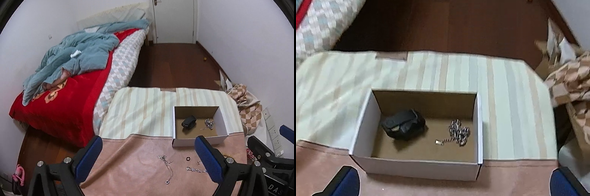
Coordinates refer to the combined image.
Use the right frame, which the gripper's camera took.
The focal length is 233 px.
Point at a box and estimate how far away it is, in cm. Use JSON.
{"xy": [418, 167], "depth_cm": 30.1}
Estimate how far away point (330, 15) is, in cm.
62.6
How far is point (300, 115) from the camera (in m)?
0.40
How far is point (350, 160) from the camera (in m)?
0.35
